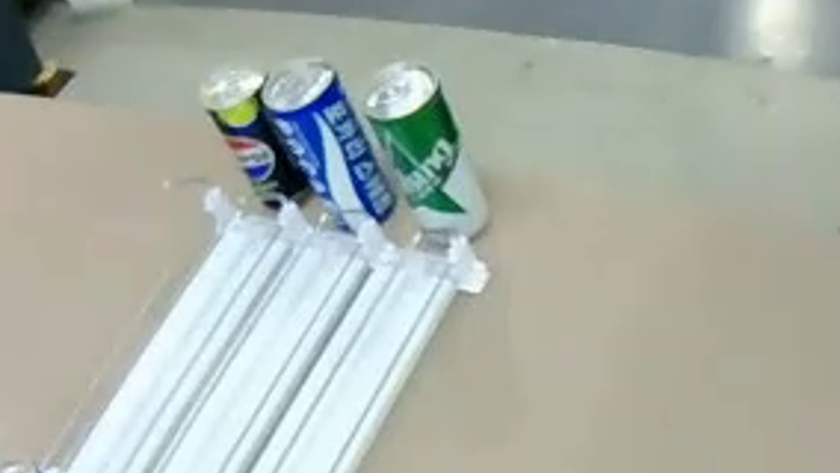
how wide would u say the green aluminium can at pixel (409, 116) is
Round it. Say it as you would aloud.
five centimetres
